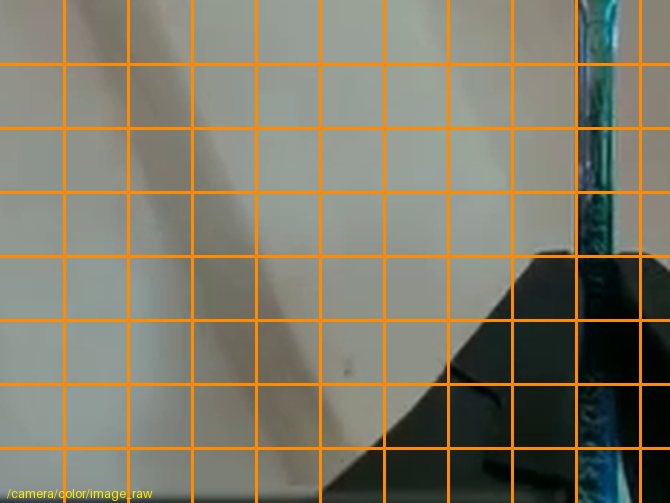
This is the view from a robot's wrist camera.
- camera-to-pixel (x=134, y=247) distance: 7 inches
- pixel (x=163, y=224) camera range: 7 inches
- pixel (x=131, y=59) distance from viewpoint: 7 inches
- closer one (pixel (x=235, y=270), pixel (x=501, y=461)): pixel (x=501, y=461)
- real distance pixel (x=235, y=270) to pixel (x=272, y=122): 1 inch
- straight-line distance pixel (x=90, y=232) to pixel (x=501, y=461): 5 inches
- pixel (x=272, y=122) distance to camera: 7 inches
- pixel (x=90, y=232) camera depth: 7 inches
